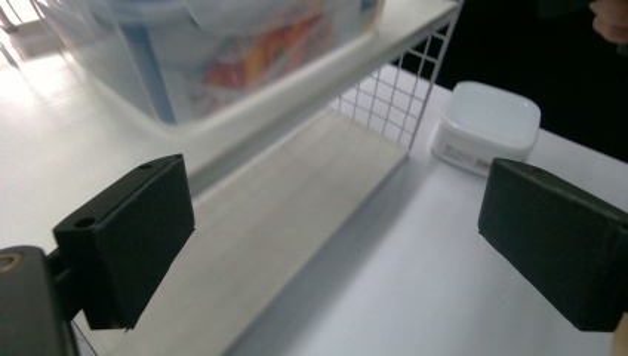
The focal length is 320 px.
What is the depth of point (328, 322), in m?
0.293
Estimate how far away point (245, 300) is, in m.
0.288
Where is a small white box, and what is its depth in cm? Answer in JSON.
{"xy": [488, 125], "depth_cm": 39.8}
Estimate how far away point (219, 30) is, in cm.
13.7
